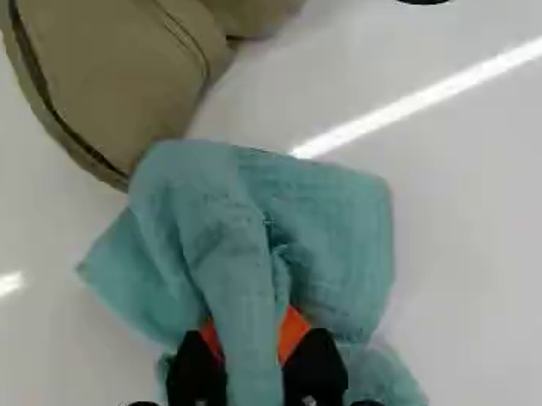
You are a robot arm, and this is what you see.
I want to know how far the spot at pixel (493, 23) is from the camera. Around 27.0 cm.
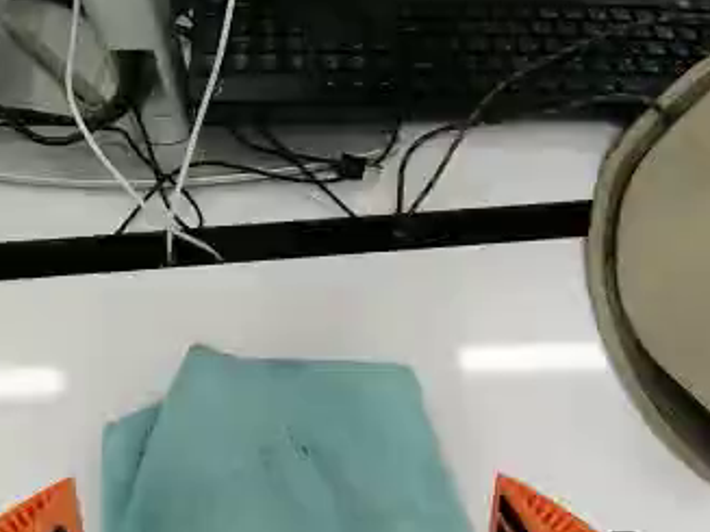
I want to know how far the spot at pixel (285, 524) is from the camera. Around 24.3 cm.
